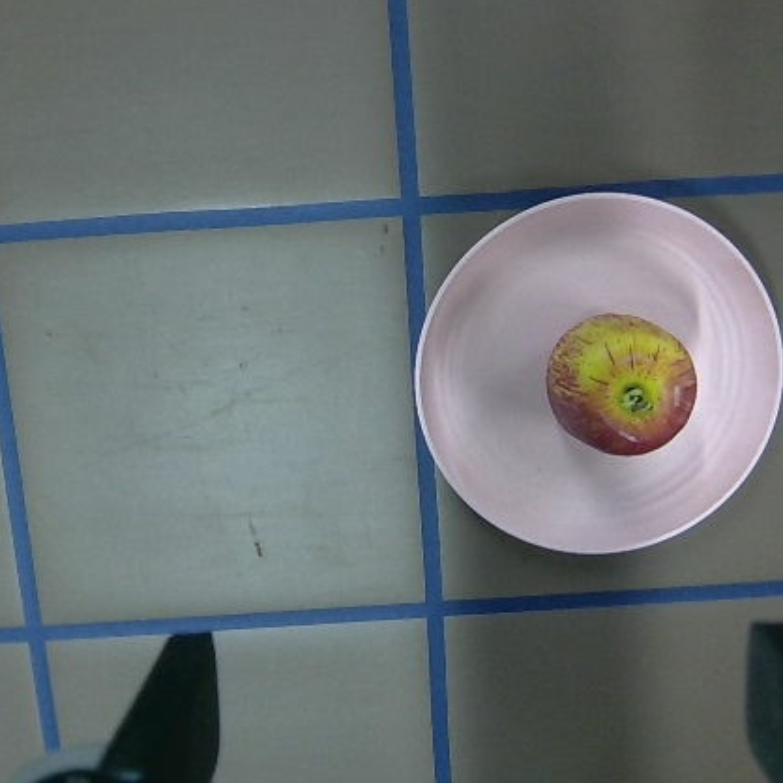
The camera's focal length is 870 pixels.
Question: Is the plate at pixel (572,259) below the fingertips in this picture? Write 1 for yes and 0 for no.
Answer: 0.

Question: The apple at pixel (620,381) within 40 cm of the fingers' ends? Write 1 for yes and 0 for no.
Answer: 1

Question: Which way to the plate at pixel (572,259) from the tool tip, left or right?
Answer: The plate at pixel (572,259) lies to the gripper's right.

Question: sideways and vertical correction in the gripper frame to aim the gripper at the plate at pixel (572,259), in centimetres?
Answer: The alignment correction needed for the plate at pixel (572,259) in the tool frame is 8 cm to the right and 7 cm up.

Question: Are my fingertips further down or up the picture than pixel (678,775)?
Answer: In the picture, the fingertips appear further up.

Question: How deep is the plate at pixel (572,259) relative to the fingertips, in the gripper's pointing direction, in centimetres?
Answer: Only counting the approach direction, the plate at pixel (572,259) is forward of the fingertip plane by 33 cm.

